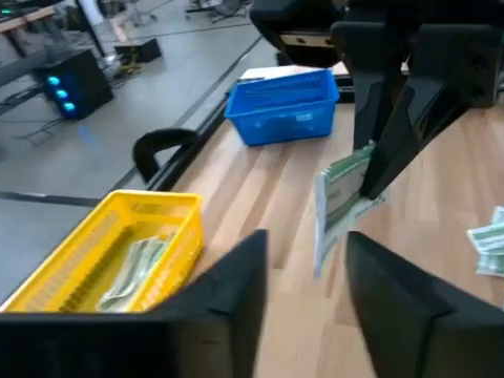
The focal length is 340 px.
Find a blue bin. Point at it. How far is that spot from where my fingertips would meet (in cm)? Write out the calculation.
Where the fingertips would meet: pixel (312, 251), depth ~ 11.0 cm
Blue bin: pixel (280, 109), depth ~ 45.1 cm
Ahead = object depth - fingertip depth = 45.1 - 11.0 = 34.1 cm
Right of the fingertips ~ -1.1 cm
Down from the fingertips ~ -12.8 cm
Distance = sqrt(ahead**2 + right**2 + down**2) = sqrt(34.1**2 + (-1.1)**2 + (-12.8)**2) = 36.4 cm
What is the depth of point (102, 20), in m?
4.290
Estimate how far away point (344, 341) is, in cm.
25.3
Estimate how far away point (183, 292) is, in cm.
6.7
